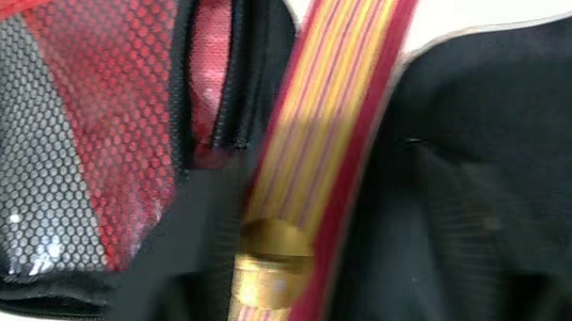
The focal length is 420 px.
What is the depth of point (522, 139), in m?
0.107
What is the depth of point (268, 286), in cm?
9.2
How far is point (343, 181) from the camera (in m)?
0.098
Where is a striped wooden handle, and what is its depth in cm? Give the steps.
Pixel: (328, 112)
Opposite edges: (263, 152), (358, 180)
Size in the image = √((358 − 263)² + (180 − 152)²) = 99 px
True size ≈ 2.3 cm
Distance from the camera = focal length × true size ÷ size in the image = 420 × 2.3 ÷ 99 = 9.8 cm
